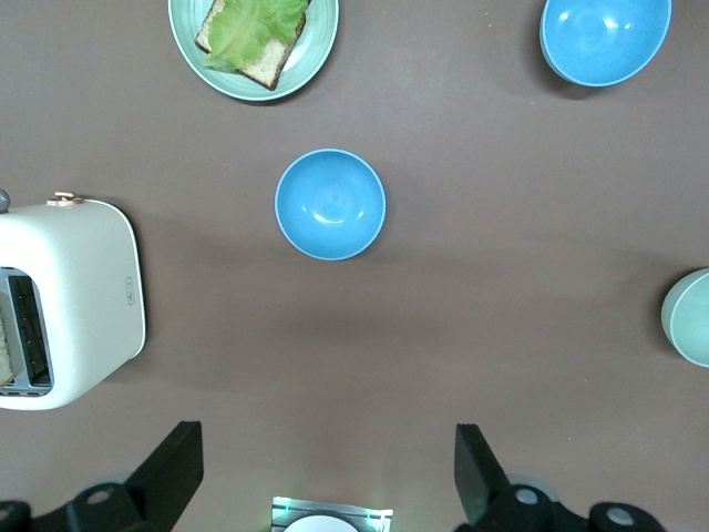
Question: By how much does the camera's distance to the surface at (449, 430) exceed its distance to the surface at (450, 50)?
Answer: 13.3 centimetres

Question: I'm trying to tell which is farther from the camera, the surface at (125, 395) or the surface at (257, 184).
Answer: The surface at (125, 395)

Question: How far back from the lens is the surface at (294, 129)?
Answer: 54.8 centimetres

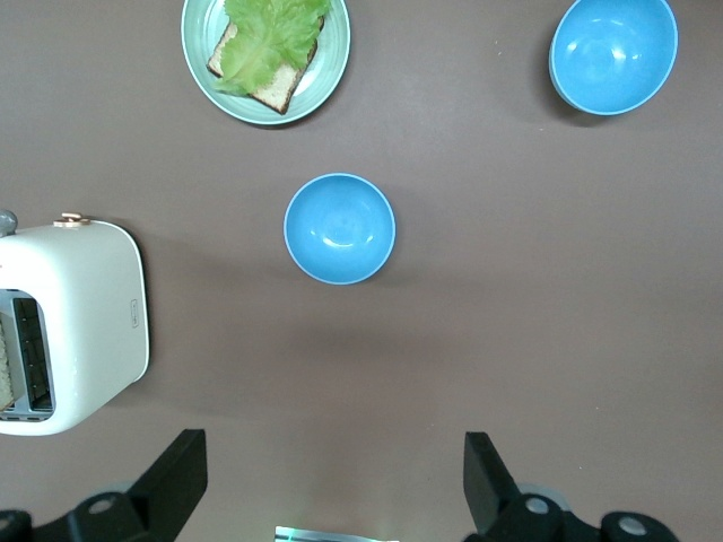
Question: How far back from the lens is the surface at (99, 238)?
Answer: 53.2 centimetres

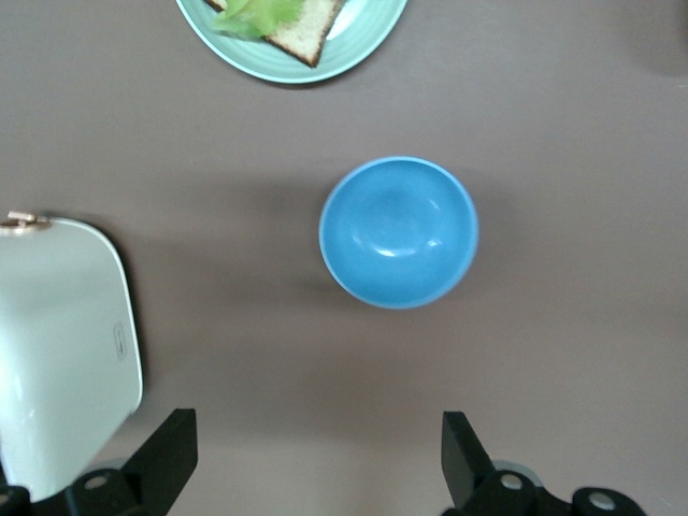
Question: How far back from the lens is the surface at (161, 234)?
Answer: 41.9 centimetres

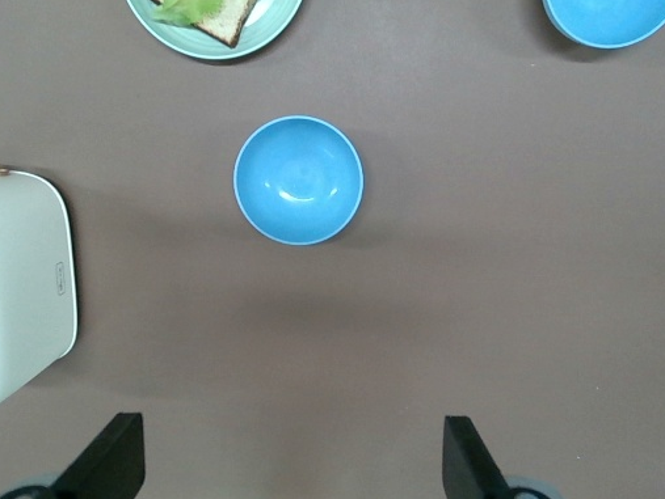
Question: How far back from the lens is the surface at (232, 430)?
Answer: 65.9 centimetres

